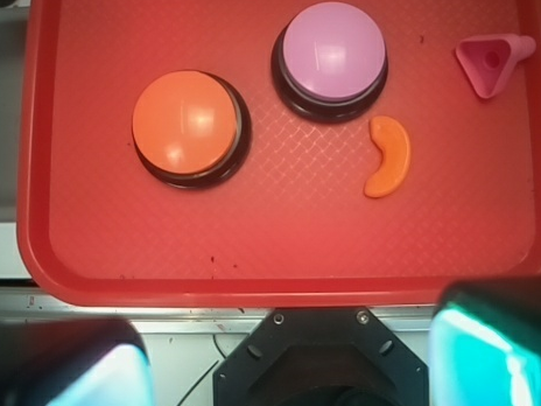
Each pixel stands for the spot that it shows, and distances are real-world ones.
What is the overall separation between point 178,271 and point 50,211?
109 mm

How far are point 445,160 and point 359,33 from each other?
115 millimetres

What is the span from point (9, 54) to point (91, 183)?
0.138 meters

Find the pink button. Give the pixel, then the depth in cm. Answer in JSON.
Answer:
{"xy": [332, 51], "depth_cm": 26.0}

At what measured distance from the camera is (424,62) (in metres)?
0.292

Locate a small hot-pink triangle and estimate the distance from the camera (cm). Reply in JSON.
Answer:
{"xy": [492, 61], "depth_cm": 27.7}

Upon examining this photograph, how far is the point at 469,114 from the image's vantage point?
289 millimetres

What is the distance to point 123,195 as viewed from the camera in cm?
29.5

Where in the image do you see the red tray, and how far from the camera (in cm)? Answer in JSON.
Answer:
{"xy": [288, 257], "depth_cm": 28.7}

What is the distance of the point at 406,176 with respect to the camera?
287 mm

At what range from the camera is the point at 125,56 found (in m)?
0.301

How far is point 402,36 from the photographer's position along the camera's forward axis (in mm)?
294

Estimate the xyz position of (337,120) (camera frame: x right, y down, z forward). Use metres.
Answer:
(0.050, -0.062, 0.288)

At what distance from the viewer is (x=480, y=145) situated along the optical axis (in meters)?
0.287

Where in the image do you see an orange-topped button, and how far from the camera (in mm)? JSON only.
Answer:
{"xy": [187, 124], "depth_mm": 259}

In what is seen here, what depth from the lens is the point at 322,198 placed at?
0.289 meters

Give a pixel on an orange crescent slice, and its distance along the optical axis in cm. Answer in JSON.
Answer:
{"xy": [387, 155], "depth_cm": 28.3}

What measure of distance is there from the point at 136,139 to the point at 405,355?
235 mm

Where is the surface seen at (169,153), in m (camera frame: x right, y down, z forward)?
(-0.067, -0.033, 0.260)
